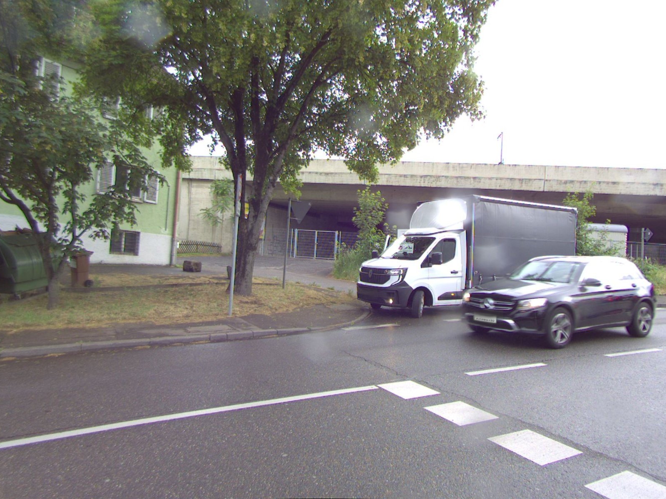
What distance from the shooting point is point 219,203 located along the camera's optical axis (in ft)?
98.7

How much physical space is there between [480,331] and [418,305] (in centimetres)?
242

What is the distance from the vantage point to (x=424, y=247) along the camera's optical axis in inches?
427

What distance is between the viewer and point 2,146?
8035 millimetres

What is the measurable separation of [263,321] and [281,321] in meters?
0.38

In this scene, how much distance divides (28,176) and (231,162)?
16.2 feet

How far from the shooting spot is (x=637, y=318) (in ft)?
28.9

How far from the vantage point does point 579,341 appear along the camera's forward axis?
753 cm

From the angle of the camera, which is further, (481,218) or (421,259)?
(481,218)

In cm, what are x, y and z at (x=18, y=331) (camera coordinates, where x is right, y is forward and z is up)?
(-541, 694, -135)

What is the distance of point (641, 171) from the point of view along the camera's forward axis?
1108 inches

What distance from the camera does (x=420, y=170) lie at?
2991 cm

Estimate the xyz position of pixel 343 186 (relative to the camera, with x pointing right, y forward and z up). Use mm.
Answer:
(809, 33149, 4882)

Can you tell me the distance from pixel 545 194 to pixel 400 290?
2585 cm

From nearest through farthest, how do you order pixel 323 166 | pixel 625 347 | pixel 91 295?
pixel 625 347
pixel 91 295
pixel 323 166

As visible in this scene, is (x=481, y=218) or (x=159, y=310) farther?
(x=481, y=218)

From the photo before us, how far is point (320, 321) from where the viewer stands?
9.12 metres

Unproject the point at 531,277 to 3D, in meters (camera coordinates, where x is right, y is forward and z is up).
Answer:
(3.95, 8.24, -0.53)

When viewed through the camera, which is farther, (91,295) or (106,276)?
(106,276)

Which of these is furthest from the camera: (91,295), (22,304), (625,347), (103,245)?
(103,245)

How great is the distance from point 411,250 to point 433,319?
5.82ft

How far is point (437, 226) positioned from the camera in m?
11.5

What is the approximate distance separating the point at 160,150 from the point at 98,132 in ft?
26.5
